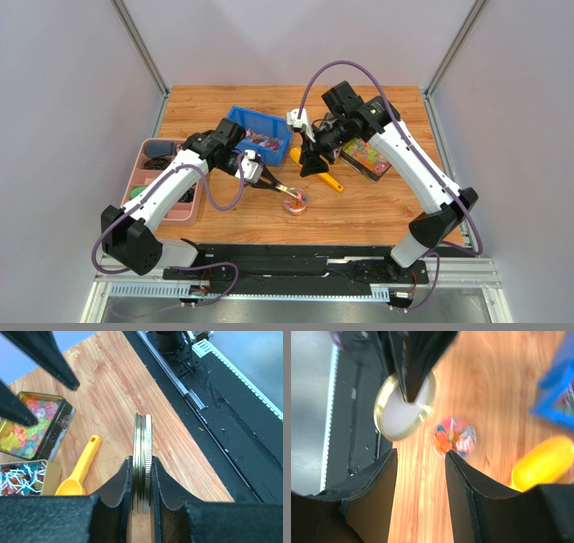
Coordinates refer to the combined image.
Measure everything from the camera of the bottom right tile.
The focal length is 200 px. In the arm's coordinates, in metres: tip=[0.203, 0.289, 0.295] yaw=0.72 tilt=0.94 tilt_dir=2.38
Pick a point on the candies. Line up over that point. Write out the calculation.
Candies: at (453, 438)
Spot straight below the gripper: (438, 446)
Gap right in the picture ~ 0.029 m
Gap up in the picture ~ 0.015 m
Picture right, in the arm's axes = (cos(yaw), sin(yaw)) = (cos(0.72), sin(0.72)) = (0.752, 0.659)
Picture up, in the arm's axes = (-sin(yaw), cos(yaw)) = (-0.659, 0.752)
Move = gap right * picture right + gap up * picture up = 0.029 * (0.752, 0.659) + 0.015 * (-0.659, 0.752) = (0.012, 0.030) m
Target = tip + move = (0.203, 0.289) + (0.012, 0.030) = (0.215, 0.319) m
Distance to move = sqrt(0.012**2 + 0.030**2) = 0.032 m
Lined up to begin with (within 0.02 m)? 0.032 >= 0.02, so no
